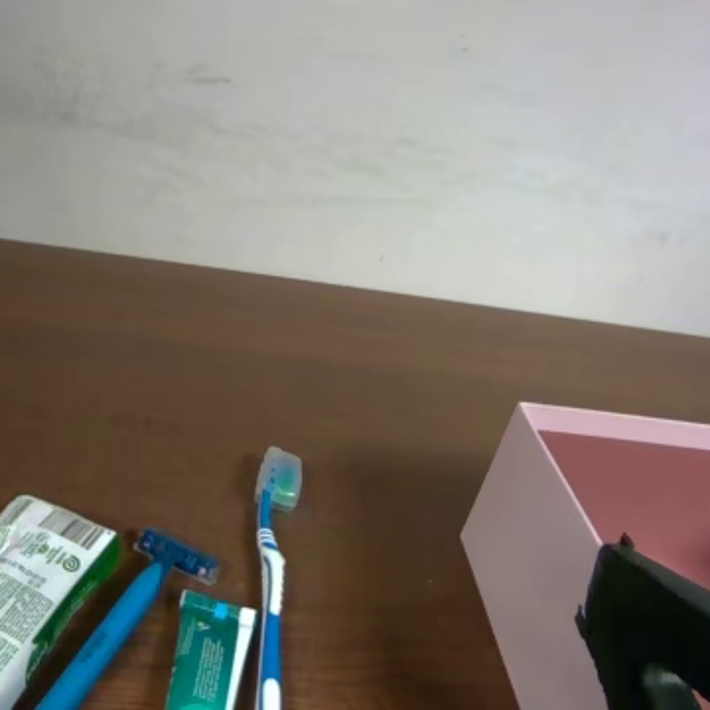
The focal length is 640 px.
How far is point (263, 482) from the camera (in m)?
0.350
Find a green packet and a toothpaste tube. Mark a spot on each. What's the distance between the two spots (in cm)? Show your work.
Green packet: at (48, 553), depth: about 26.2 cm
Toothpaste tube: at (217, 624), depth: about 27.1 cm
Difference in the image plane: about 7.6 cm
Depth difference = 27.1 - 26.2 = 0.9 cm
Straight-line distance = sqrt(difference in the image plane^2 + depth difference^2) = sqrt(7.6^2 + 0.9^2) = 7.7 cm
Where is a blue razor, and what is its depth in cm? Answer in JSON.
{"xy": [174, 555], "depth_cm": 30.0}
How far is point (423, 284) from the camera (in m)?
0.644
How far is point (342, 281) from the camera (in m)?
0.640
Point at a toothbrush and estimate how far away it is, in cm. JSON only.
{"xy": [279, 480], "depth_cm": 35.4}
